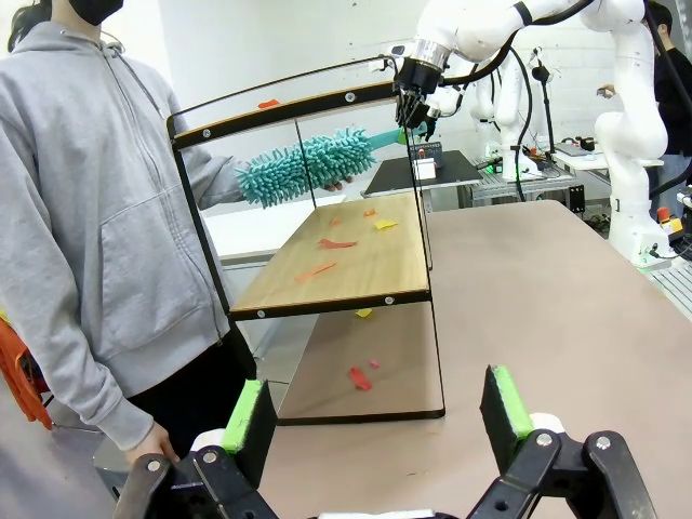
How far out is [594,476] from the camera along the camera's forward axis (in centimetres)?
7.6

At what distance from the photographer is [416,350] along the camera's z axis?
528mm

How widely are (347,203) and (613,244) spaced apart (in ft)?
2.39

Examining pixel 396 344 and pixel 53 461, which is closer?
pixel 396 344

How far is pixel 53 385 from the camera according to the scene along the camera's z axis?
366mm

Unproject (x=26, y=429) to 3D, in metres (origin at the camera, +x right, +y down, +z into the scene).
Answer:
(-1.834, 0.940, 1.553)

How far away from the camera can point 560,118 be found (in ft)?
10.09

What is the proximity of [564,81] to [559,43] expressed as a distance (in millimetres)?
368

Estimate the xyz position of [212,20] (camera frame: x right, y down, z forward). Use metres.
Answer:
(-0.881, -1.610, 2.118)

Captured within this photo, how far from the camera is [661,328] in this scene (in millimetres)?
425

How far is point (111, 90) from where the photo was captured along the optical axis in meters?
0.48

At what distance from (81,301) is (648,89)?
1211mm

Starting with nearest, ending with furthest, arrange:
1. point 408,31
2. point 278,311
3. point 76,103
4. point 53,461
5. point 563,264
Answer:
point 278,311, point 76,103, point 563,264, point 53,461, point 408,31

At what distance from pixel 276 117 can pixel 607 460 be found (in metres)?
0.31

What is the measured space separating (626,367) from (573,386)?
3.25 inches

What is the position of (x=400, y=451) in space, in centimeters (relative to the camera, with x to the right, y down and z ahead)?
(5.5, 19.0, 36.9)

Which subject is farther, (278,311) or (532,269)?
(532,269)

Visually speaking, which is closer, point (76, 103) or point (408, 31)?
point (76, 103)

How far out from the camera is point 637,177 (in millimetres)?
772

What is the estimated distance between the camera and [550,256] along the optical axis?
2.305ft

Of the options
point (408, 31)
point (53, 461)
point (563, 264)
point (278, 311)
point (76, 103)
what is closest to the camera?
point (278, 311)

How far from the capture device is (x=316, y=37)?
123.39 inches
